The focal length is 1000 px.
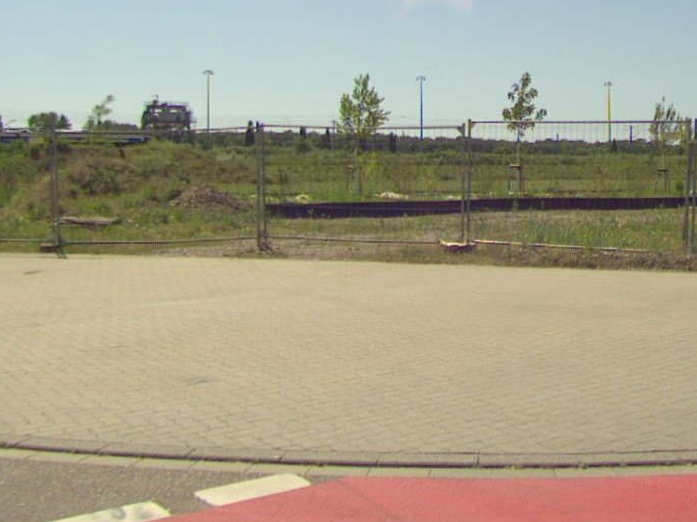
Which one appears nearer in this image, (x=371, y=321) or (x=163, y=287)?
(x=371, y=321)

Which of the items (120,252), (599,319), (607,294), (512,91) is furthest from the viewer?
(512,91)

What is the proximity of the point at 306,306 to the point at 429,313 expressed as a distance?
1362mm

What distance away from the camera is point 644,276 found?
39.3 feet

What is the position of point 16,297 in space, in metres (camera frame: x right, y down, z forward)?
(-3.67, 0.36, 11.62)

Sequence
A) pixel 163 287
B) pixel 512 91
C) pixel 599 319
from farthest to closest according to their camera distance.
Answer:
pixel 512 91
pixel 163 287
pixel 599 319

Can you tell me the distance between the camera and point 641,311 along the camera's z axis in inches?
358

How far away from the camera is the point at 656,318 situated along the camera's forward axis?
8702mm

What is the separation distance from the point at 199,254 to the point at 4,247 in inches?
143

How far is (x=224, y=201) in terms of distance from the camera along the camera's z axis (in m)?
25.3

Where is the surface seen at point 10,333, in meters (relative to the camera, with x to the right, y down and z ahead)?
(-2.91, 0.58, 9.09)

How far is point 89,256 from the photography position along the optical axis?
15.4 meters

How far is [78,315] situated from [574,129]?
7764 mm

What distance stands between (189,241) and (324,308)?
857 centimetres

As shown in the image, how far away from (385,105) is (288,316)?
129 feet

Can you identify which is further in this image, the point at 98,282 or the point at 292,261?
the point at 292,261

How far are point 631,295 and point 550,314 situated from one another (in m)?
1.63

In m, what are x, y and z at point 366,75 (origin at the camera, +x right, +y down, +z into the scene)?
(0.91, -8.70, 48.31)

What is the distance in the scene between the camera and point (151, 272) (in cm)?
1362

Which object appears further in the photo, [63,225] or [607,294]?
[63,225]

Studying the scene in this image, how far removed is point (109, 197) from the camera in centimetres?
2369

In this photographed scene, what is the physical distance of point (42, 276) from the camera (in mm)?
13585

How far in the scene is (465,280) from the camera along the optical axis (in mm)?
11844
